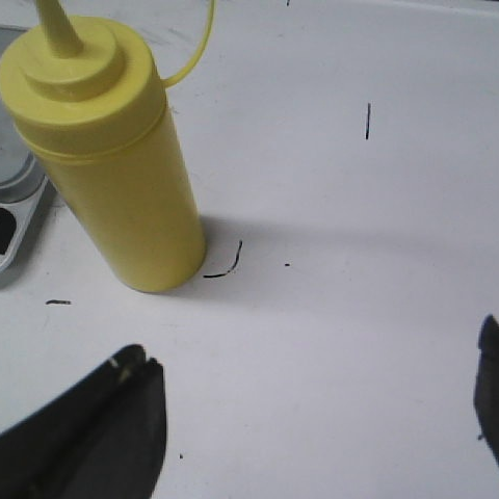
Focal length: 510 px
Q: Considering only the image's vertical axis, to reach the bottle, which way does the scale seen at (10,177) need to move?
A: up
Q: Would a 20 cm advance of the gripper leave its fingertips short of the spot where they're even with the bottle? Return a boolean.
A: false
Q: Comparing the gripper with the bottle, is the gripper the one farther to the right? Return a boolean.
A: true
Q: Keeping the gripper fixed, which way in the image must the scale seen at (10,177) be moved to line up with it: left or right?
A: right
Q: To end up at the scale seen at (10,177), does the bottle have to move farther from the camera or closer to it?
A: farther
